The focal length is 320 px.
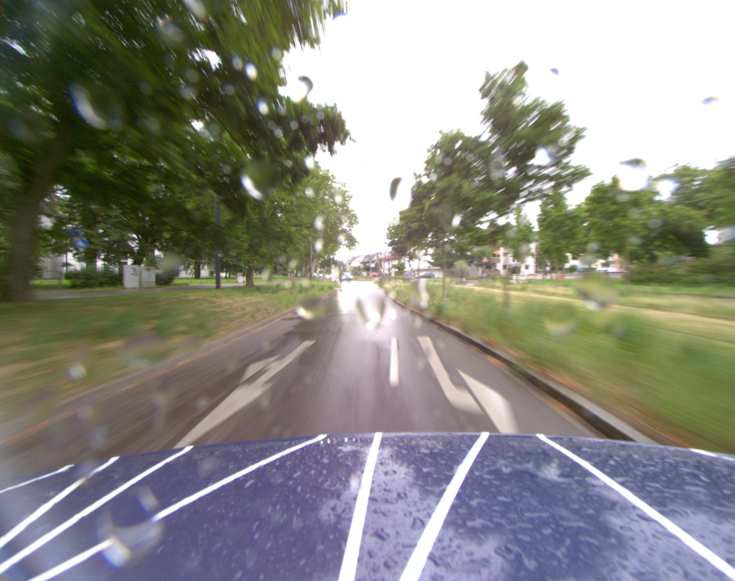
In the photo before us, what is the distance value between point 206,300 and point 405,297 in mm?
9325

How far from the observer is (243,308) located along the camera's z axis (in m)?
12.9

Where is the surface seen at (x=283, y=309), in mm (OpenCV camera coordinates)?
(-3650, 794, 14039)

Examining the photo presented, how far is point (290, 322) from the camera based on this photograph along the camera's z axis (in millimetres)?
11517

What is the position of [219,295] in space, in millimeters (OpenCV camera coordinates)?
(-7244, 207, 15826)

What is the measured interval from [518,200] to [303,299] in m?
13.2

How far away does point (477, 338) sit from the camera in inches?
275

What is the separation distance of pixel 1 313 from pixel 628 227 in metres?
22.9

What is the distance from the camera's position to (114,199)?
11215mm

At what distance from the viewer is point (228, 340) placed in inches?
323

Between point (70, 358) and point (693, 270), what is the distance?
35383mm

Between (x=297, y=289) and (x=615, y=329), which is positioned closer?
(x=615, y=329)

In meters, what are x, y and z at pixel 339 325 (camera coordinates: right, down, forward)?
(-0.91, 1.12, 10.45)

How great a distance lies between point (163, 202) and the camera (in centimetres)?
1143

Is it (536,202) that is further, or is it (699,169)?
(699,169)

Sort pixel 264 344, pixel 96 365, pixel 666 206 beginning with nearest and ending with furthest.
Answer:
pixel 96 365 → pixel 264 344 → pixel 666 206

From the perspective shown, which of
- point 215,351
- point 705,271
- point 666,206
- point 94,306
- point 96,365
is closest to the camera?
point 96,365

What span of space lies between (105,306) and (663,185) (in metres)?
36.8

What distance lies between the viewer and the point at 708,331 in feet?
25.3

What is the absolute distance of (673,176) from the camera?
2690 cm

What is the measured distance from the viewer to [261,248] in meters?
18.8

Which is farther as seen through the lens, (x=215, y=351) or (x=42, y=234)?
(x=42, y=234)

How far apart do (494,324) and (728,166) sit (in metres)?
12.2
